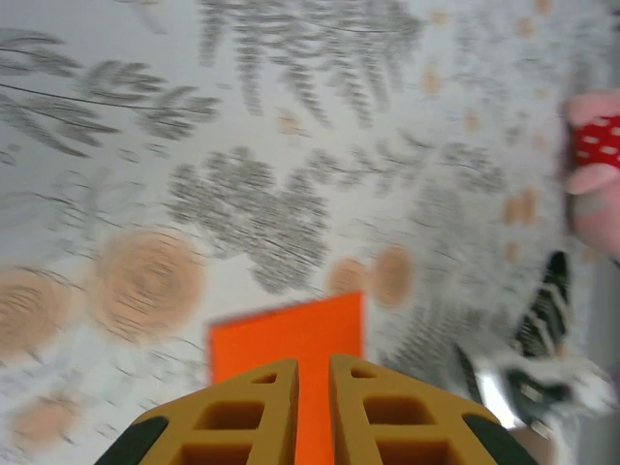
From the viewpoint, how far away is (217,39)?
6.04 inches

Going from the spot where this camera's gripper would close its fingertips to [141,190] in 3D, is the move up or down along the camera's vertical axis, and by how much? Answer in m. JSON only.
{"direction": "up", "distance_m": 0.050}

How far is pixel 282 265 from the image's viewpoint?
0.598ft

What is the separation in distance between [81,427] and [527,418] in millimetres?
198

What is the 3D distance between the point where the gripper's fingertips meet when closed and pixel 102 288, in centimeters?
8.4

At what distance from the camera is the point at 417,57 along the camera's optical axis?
24.0cm

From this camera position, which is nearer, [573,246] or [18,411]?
[18,411]

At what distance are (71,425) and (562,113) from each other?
50.6 centimetres

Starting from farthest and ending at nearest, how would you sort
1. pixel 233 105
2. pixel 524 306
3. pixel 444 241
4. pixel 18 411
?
pixel 524 306, pixel 444 241, pixel 233 105, pixel 18 411

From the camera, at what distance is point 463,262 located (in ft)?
0.968

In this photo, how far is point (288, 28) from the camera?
175 millimetres

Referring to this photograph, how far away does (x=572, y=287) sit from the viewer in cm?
48.5

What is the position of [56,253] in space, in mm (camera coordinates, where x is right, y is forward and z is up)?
(-81, 123, -7)

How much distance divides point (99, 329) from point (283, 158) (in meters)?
0.103

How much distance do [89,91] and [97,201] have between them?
1.44 inches

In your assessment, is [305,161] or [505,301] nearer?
[305,161]

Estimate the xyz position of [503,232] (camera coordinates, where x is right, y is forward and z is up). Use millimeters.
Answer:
(176, 339, 0)

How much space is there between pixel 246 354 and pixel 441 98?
210 millimetres

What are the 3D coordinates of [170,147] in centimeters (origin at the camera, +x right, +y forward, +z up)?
(-5.1, 14.4, 3.2)

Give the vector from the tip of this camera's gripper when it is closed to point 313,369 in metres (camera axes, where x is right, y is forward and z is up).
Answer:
(0.002, 0.106, -0.037)

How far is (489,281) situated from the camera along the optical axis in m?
0.326

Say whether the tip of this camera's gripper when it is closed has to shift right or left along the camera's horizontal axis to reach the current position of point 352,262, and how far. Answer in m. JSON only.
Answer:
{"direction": "right", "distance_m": 0.024}

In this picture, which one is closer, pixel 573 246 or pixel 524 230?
pixel 524 230

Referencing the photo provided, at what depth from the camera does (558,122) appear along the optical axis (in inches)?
16.30

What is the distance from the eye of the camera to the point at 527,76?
35.3 cm

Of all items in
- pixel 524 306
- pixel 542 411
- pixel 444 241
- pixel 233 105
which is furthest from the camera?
pixel 524 306

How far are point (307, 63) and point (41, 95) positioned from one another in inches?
4.47
